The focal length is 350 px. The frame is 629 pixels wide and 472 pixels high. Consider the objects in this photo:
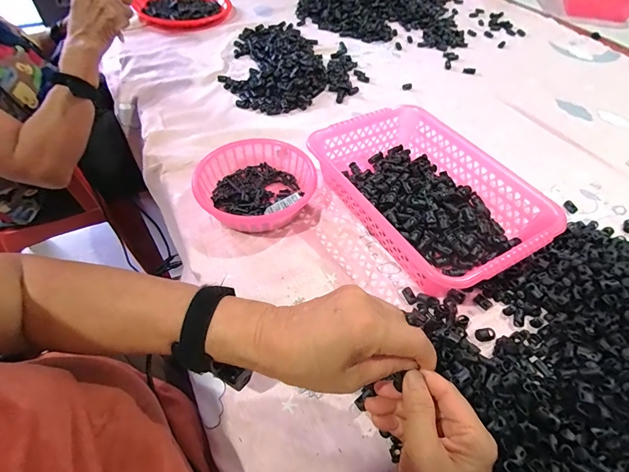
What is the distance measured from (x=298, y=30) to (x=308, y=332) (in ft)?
3.037

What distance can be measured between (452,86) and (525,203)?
0.432 metres

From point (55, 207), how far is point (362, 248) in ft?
1.992

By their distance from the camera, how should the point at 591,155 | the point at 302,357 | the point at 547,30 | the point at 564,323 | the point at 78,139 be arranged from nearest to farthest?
the point at 302,357 → the point at 564,323 → the point at 78,139 → the point at 591,155 → the point at 547,30

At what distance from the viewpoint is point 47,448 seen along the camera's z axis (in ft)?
0.704

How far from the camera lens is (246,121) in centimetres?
66.7

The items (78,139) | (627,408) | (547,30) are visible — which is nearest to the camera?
(627,408)

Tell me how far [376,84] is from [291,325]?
0.677 metres

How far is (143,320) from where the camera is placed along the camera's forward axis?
0.276 m

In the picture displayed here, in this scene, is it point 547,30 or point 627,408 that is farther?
point 547,30

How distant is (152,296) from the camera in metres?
0.288

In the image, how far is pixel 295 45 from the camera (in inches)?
31.72

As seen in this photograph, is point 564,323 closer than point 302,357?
No

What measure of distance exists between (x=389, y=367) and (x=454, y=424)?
6.3 cm

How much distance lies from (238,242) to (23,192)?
452mm

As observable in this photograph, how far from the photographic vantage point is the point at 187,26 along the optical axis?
0.918m

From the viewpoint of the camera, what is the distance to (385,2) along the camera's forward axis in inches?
40.62

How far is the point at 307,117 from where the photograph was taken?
67.6 centimetres

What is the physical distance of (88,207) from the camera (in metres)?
0.720

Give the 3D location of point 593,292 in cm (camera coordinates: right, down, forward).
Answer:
(31.5, 6.4, 39.5)

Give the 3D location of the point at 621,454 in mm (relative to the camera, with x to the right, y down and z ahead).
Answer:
(275, 196, 315)

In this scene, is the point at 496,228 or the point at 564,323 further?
the point at 496,228

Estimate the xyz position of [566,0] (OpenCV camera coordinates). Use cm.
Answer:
(80.3, -74.9, 111.7)
